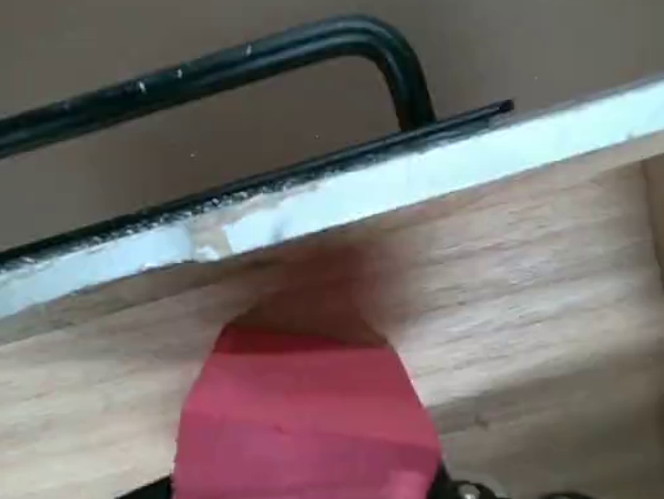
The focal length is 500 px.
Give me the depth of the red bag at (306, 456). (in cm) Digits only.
11.0
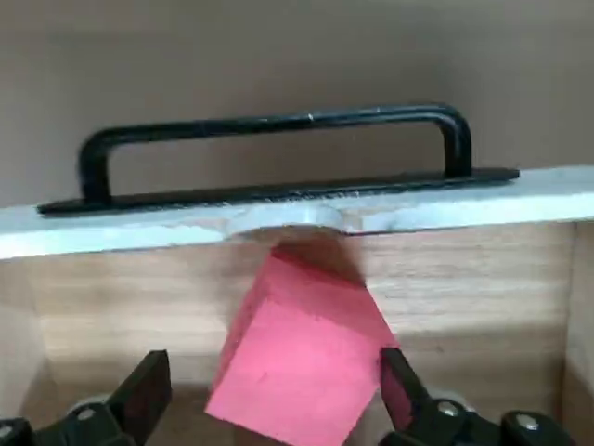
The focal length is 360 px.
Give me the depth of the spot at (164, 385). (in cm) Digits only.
13.4
